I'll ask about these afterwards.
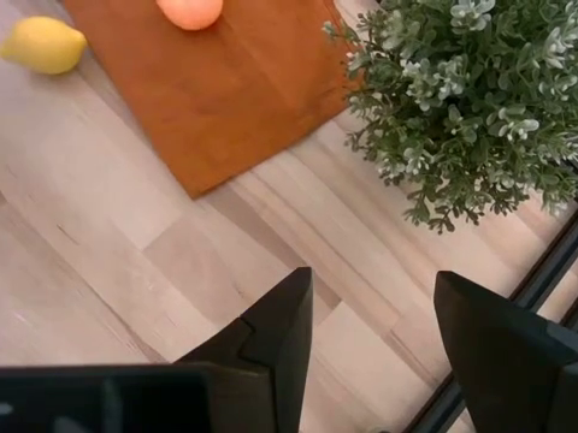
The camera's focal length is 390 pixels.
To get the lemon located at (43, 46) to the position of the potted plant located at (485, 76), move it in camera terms 0.319 metres right, 0.059 metres down and 0.092 metres back.
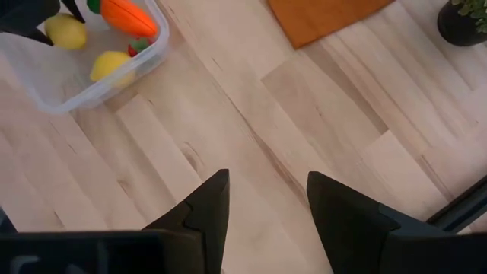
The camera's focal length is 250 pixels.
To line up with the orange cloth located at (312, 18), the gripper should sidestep right.
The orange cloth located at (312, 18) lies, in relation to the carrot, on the right side of it in the image.
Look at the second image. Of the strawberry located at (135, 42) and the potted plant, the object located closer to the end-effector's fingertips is the strawberry.
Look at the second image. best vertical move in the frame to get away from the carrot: down
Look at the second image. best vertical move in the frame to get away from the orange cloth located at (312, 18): down
